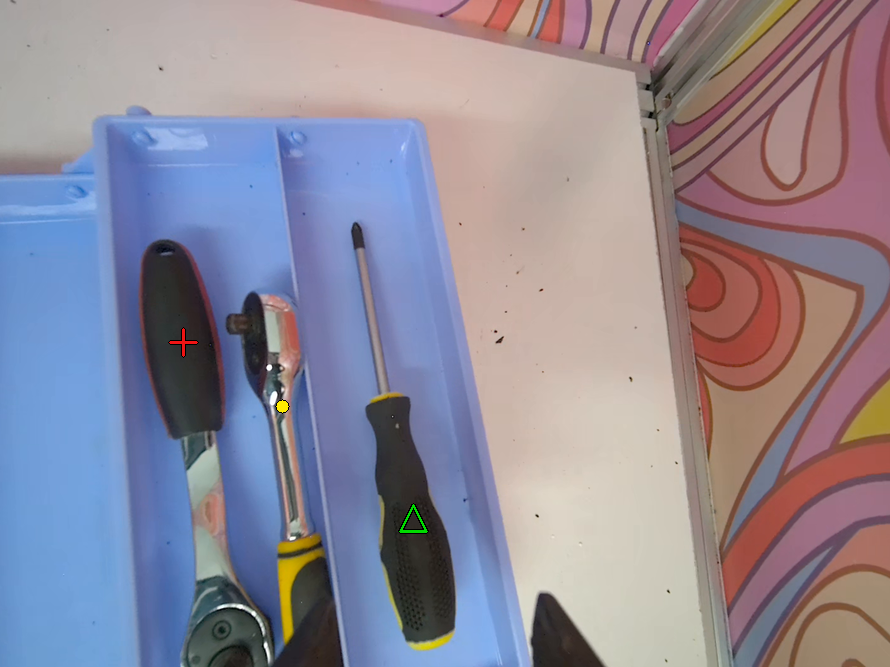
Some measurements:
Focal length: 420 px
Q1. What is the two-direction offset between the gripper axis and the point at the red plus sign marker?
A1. 0.082 m left and 0.033 m up

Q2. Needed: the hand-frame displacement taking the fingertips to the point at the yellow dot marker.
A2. 0.049 m left, 0.012 m up and 0.068 m forward

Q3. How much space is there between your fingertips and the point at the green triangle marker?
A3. 0.054 m

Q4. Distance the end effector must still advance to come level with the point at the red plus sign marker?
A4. 0.075 m

